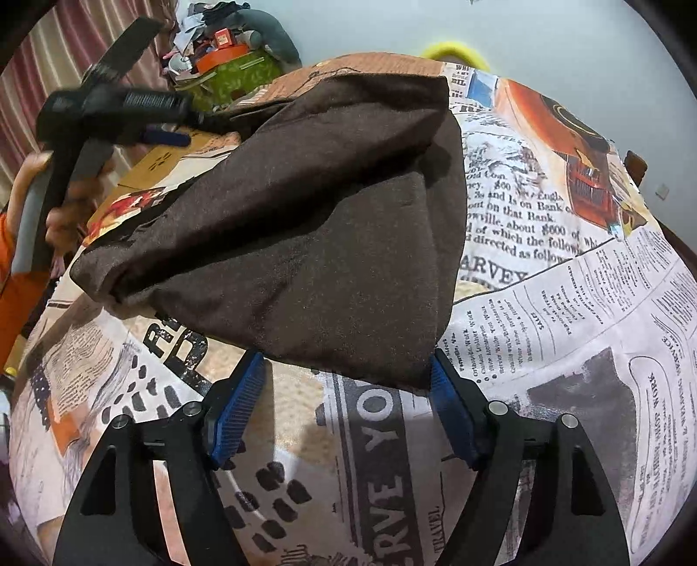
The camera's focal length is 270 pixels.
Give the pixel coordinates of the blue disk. This photo doesn't show any blue disk.
